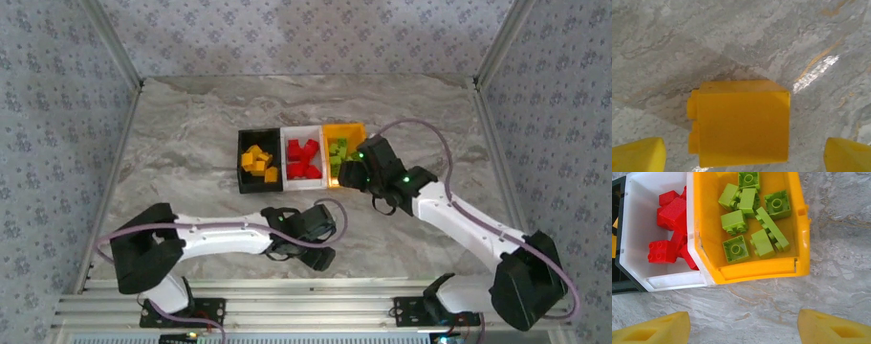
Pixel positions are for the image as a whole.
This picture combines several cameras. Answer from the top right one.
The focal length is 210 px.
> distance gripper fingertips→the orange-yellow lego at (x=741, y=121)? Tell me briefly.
Around 14 millimeters to the orange-yellow lego at (x=741, y=121).
